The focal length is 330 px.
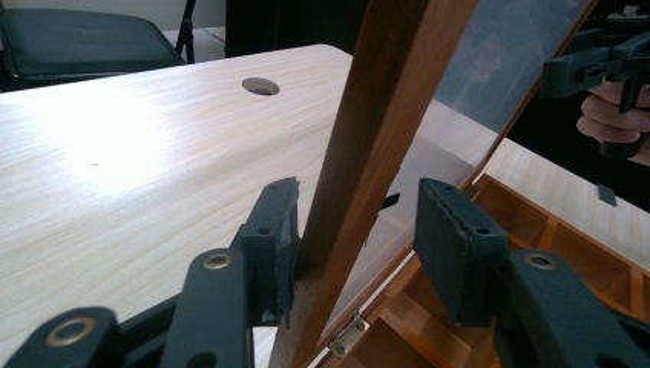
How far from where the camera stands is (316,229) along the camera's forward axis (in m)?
0.073

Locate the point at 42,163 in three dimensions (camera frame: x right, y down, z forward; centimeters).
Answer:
(-21.9, -1.6, 25.6)

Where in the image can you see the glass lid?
(384, 115)

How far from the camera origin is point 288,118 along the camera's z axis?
15.55 inches

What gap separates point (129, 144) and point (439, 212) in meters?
0.298

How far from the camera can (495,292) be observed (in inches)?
2.65

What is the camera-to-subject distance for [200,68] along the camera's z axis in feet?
1.426

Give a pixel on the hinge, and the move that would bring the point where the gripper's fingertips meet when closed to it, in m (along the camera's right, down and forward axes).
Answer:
[348,338], offset (0.002, 0.065, 0.044)

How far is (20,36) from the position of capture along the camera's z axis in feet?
2.660

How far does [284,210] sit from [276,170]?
23.8 centimetres

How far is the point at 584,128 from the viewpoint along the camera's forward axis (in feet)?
0.924

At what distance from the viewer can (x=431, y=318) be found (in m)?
0.239

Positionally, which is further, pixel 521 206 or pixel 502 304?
pixel 521 206

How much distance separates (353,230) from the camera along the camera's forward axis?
0.073 m

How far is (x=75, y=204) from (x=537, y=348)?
280 mm

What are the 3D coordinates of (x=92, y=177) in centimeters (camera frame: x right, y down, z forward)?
(-18.1, -0.6, 25.8)

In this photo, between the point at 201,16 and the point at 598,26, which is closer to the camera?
the point at 598,26

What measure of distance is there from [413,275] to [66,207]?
24.0cm

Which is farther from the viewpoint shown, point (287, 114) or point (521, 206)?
point (287, 114)
